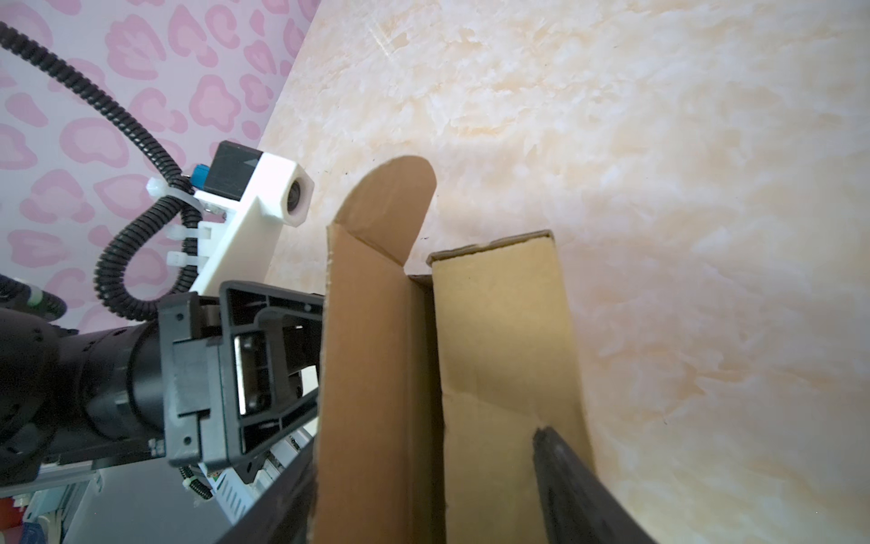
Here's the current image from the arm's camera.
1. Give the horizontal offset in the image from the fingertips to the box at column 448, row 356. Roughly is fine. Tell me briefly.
Maybe 8 millimetres to the right.
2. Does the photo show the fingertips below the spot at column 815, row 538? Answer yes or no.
No.
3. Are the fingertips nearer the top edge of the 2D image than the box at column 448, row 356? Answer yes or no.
No.
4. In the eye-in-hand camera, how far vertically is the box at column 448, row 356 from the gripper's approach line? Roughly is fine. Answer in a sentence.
Shift 6 millimetres up to line up.
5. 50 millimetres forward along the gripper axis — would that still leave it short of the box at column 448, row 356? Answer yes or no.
No
